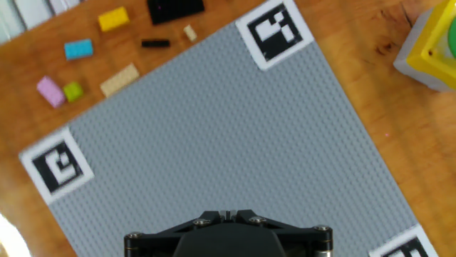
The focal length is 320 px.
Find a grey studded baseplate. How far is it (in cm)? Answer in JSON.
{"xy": [225, 135], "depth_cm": 39.2}
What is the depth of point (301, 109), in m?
0.387
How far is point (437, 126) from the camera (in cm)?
38.6
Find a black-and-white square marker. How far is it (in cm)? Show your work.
Location: (54, 161)
Edges: (42, 140), (71, 190)
Size in pixels = sqrt((71 - 42)**2 + (190 - 140)**2) = 58 px
Real size ~ 7.2 cm
Depth = focal length * real size / size in pixels = 320 * 7.2 / 58 = 39.7 cm
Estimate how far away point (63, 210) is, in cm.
40.5
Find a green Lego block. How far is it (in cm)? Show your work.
Location: (73, 92)
Edges: (65, 95), (81, 87)
Size in pixels = sqrt((81 - 65)**2 + (95 - 87)**2) = 18 px
Real size ~ 2.1 cm
Depth = focal length * real size / size in pixels = 320 * 2.1 / 18 = 37.3 cm
